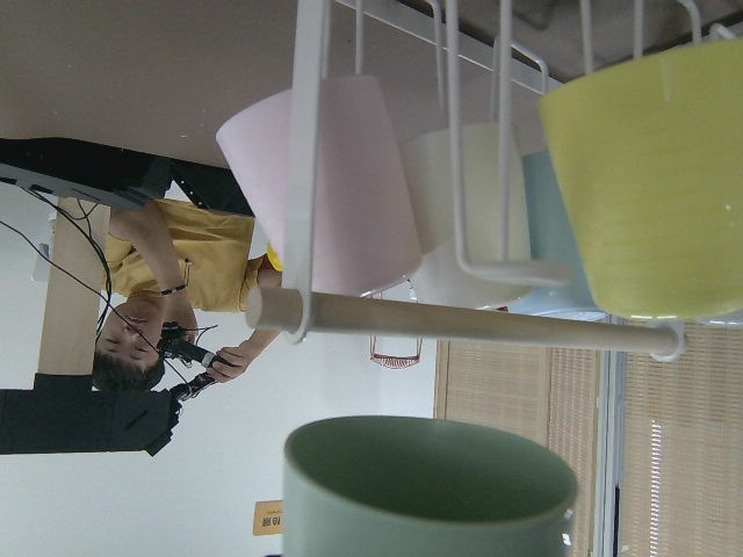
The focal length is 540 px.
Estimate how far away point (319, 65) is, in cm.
17.4
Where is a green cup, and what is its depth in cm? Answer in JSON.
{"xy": [380, 486], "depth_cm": 17.4}
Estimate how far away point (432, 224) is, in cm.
24.6
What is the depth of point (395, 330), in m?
0.193
